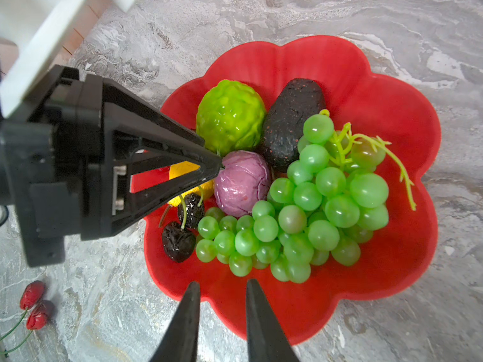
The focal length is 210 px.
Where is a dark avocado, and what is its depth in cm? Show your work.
Location: (299, 103)
Endpoints: (268, 163), (312, 80)
Apparent size = sqrt((312 - 268)^2 + (163 - 80)^2) = 94 px
Actual size ≈ 8.3 cm
Distance from the camera = focal length * actual size / apparent size = 210 * 8.3 / 94 = 18.5 cm
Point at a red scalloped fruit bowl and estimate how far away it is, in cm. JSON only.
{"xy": [386, 109], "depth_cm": 16.9}
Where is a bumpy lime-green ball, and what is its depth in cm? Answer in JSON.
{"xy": [231, 106], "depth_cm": 18.6}
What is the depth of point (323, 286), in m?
0.142
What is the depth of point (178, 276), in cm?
17.9
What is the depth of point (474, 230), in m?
0.155
